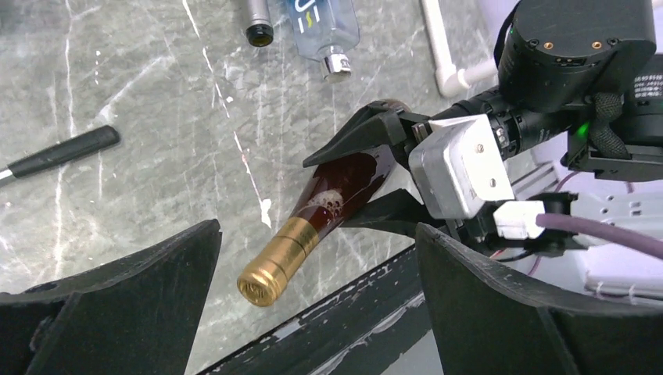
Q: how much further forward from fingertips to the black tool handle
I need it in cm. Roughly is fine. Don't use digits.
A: fourteen centimetres
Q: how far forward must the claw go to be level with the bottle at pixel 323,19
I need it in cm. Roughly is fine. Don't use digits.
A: thirty centimetres
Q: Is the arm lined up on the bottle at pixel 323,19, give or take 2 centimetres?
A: no
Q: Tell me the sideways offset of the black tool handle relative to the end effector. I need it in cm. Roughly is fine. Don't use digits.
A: left twenty centimetres
